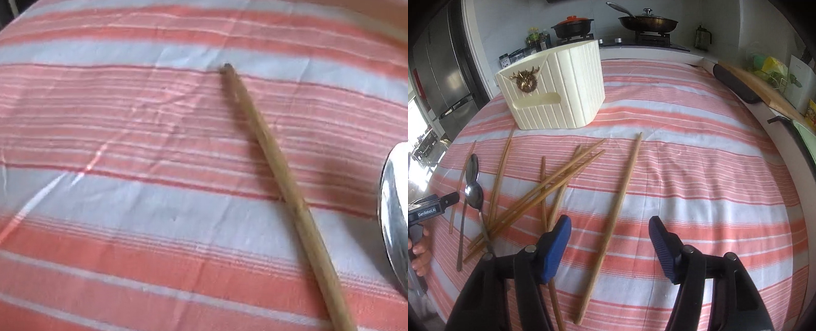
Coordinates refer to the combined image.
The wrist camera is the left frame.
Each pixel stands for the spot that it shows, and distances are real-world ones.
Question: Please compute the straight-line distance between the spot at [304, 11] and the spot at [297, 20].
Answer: 20 mm

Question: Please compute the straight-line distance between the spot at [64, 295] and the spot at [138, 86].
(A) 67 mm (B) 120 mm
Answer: (B) 120 mm

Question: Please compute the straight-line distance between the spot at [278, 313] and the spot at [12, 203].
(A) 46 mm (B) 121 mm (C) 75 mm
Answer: (B) 121 mm

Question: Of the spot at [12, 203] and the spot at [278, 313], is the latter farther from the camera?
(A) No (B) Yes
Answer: (A) No

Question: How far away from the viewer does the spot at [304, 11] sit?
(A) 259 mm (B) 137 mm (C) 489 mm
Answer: (A) 259 mm

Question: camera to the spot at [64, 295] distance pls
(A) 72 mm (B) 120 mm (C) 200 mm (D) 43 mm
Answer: (B) 120 mm

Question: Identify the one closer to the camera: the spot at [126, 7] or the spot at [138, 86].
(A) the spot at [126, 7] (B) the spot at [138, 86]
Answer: (B) the spot at [138, 86]

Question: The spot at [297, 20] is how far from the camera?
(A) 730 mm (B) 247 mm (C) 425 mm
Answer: (B) 247 mm

